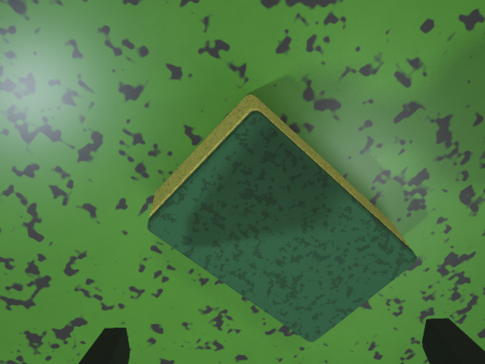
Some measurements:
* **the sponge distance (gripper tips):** 0.047 m
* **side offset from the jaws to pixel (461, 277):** right 0.102 m
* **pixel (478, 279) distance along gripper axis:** 0.080 m
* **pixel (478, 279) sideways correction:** right 0.112 m
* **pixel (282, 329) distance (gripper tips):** 0.104 m
